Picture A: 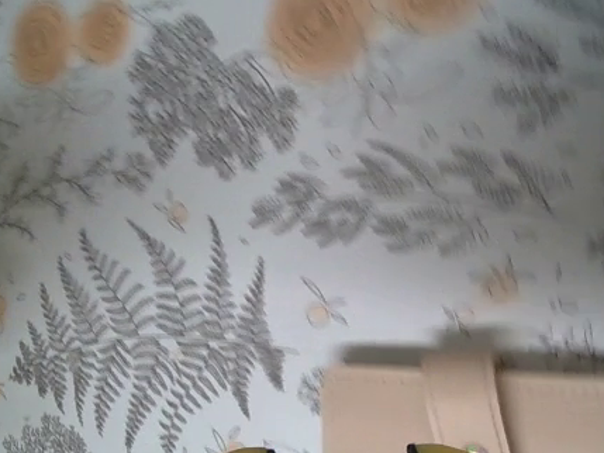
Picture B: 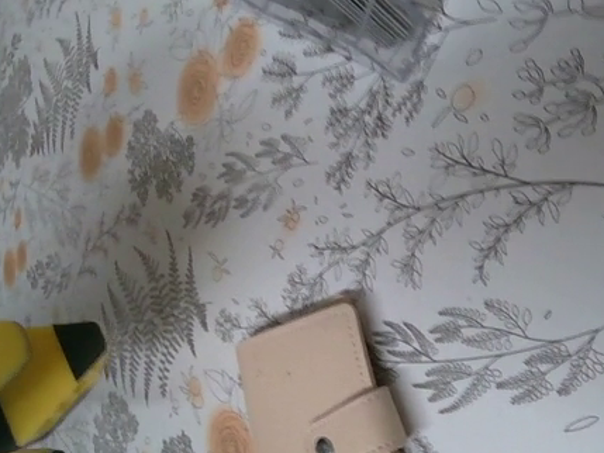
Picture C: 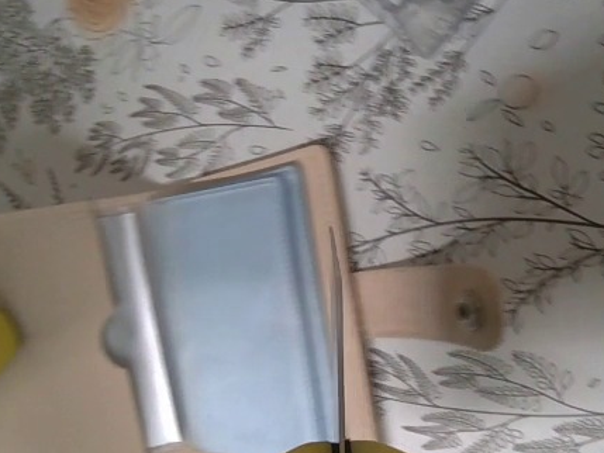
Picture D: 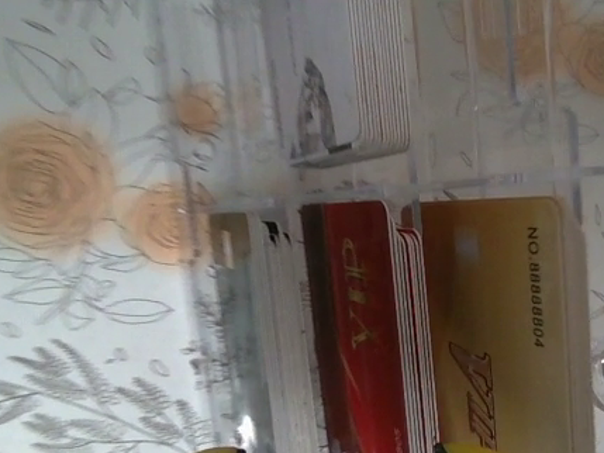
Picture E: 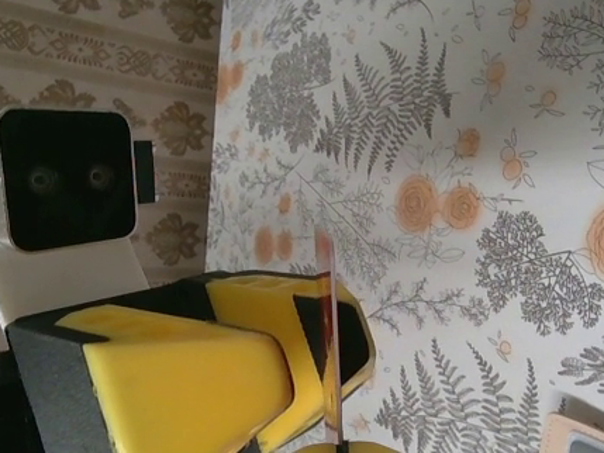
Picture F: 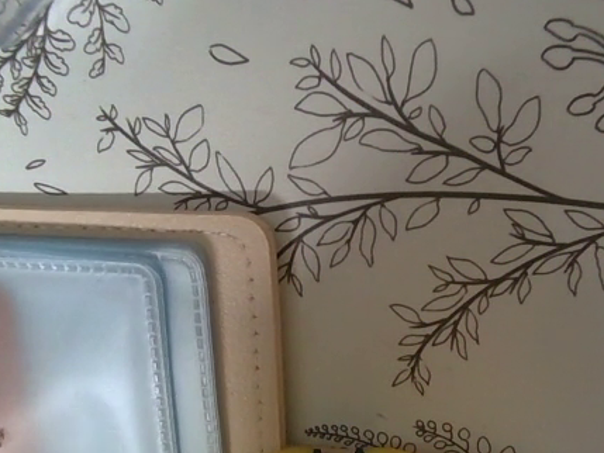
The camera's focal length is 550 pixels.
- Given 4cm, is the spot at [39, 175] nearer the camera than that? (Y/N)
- N
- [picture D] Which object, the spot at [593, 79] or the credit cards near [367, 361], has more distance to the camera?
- the spot at [593, 79]
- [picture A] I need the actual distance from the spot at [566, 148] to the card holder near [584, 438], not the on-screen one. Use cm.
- about 8cm
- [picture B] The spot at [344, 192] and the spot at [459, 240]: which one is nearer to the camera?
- the spot at [459, 240]
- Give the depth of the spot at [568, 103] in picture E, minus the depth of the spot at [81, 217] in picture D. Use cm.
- 10cm
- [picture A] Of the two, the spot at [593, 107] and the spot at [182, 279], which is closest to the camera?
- the spot at [593, 107]
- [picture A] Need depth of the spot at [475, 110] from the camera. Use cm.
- about 17cm
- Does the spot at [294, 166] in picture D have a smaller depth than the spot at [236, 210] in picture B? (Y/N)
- Y
